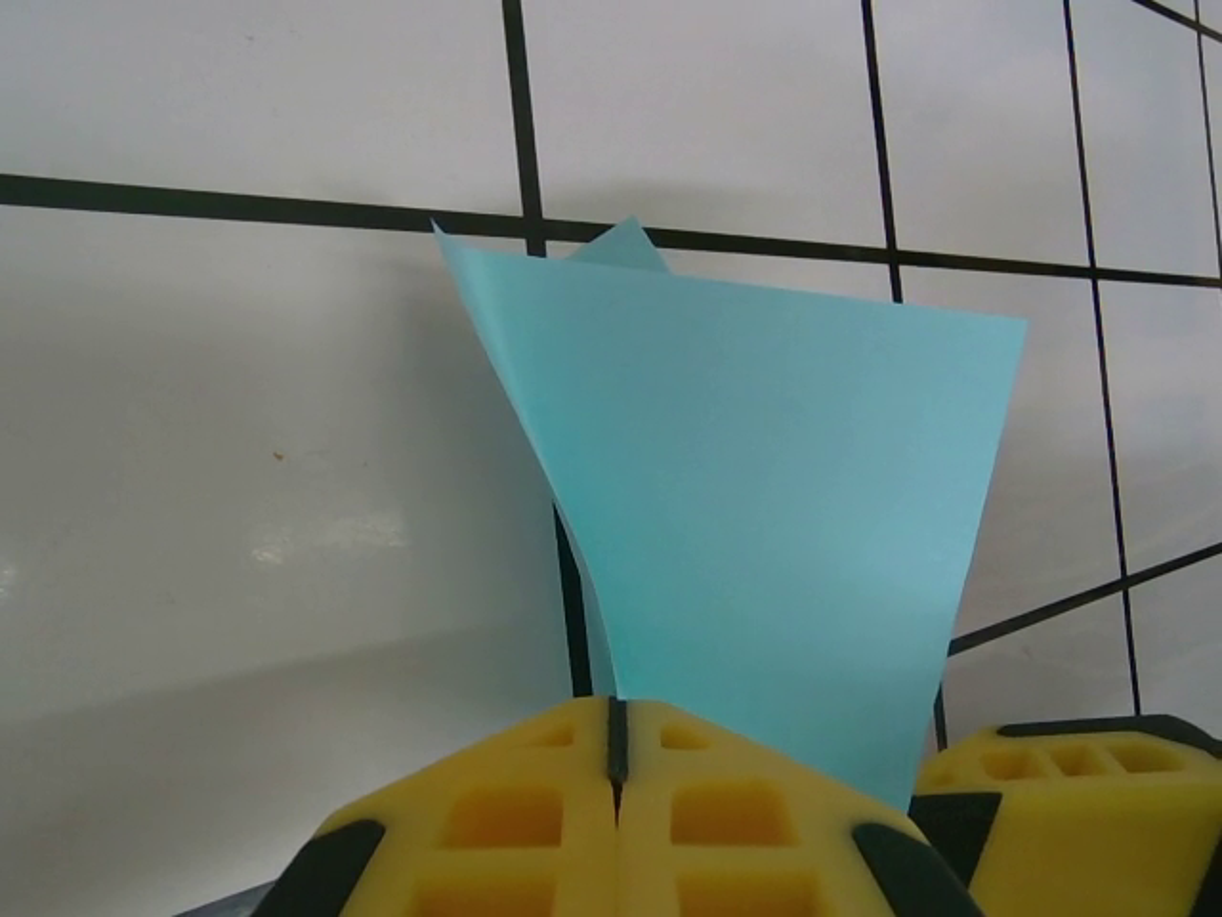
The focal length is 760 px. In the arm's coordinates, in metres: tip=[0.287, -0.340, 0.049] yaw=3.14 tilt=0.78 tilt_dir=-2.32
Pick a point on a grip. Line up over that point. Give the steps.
Grip: at (716, 780)
Where the gripper would land: (486, 682)
Offset right in the image ≈ -0.004 m
Offset up in the image ≈ 0.002 m
Image right, in the arm's axes = (cos(yaw), sin(yaw)) = (cos(3.14), sin(3.14)) = (-1.000, 0.002)
Image up, in the arm's axes = (-sin(yaw), cos(yaw)) = (-0.002, -1.000)
Move = offset right × image right + offset up × image up = -0.004 × (-1.000, 0.002) + 0.002 × (-0.002, -1.000) = (0.004, -0.002) m
New position = tip + move = (0.287, -0.340) + (0.004, -0.002) = (0.291, -0.342) m
Length of the move = √(0.004² + (-0.002)²) = 0.004 m
Lined up to begin with (within 0.02 m)? 0.004 < 0.02, so yes
